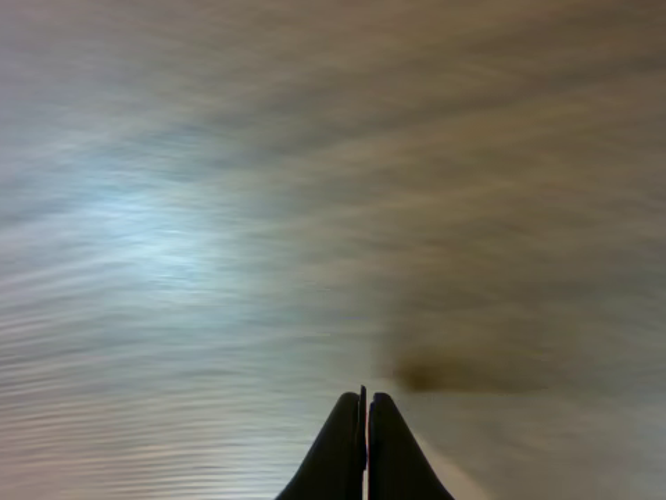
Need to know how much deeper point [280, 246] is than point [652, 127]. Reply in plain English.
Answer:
I'd say 0.026 m.
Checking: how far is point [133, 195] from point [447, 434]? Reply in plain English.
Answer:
It's about 0.096 m.
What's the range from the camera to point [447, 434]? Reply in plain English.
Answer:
Point [447, 434] sits about 0.103 m away.
